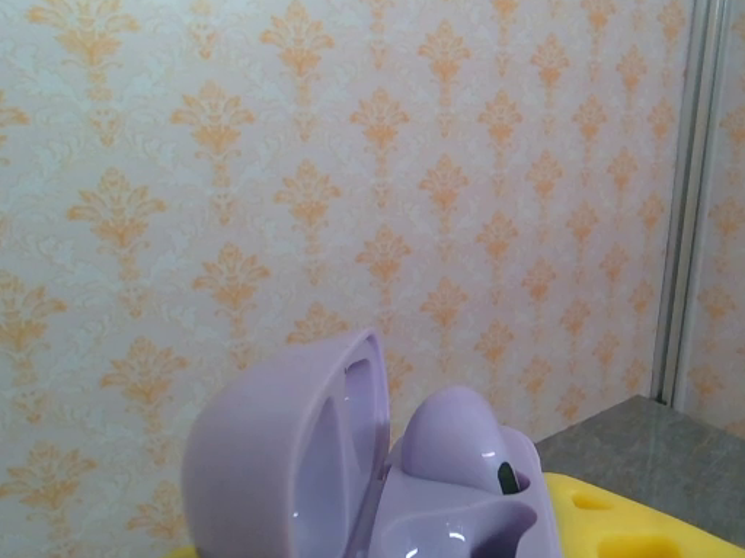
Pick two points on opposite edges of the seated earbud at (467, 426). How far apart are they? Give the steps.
Actual size ≈ 1.2 cm
Edges: (456, 484), (475, 392)
Size in pixels = √((475 − 456)² + (484 − 392)²) = 94 px
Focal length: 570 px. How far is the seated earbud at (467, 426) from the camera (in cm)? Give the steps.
Distance from the camera = focal length × actual size / size in pixels = 570 × 1.2 / 94 = 7.3 cm
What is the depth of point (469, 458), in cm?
6.9
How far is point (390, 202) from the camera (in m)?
0.533
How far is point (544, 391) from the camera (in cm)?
74.3
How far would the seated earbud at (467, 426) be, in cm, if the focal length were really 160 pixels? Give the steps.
Distance from the camera = focal length × actual size / size in pixels = 160 × 1.2 / 94 = 2.0 cm
